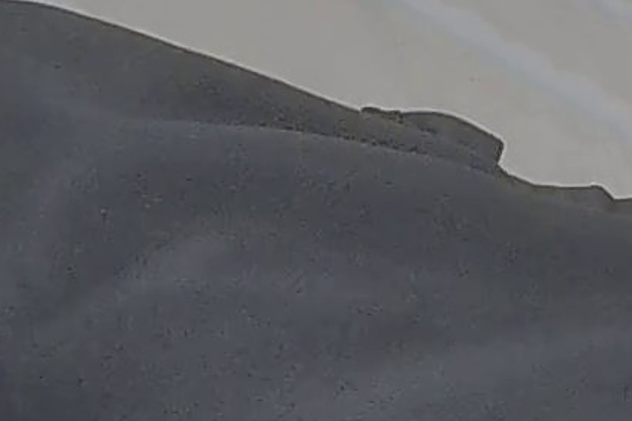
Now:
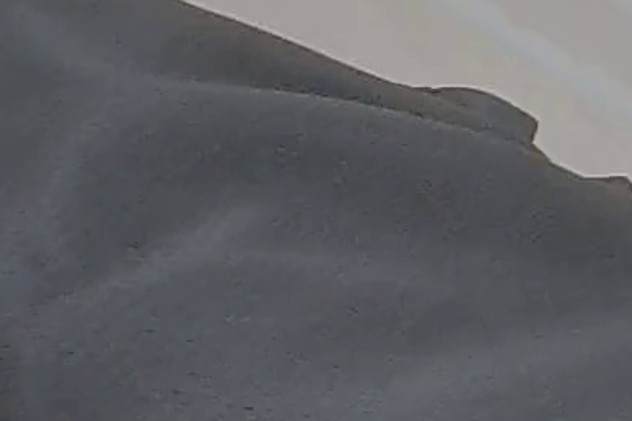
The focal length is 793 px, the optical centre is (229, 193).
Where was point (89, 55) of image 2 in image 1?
[78, 95]
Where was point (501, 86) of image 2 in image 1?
[471, 107]
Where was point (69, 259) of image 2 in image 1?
[56, 283]
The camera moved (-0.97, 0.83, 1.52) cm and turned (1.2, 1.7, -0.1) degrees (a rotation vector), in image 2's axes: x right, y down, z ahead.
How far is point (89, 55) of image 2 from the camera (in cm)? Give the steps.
Match in image 1: (78, 95)
Lens distortion: small
Corrected for the turn = (78, 95) rotated by (-1.2, -1.7, 0.1) degrees = (54, 111)
Disparity in y = 111 - 55 = 56 px
Pixels from centre = 111 - 193 = -82 px
Depth = (focal length × move down - pixels from centre × move ahead) / disparity = (793 × 0.83 - (-82) × 1.52) / 56 = (658.19 - (-124.64)) / 56 = 782.83 / 56 = 14.0 cm
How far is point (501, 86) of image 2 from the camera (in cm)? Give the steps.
Match in image 1: (471, 107)
Lens distortion: too large to triangulate
Estimated depth ≈ 23.7 cm
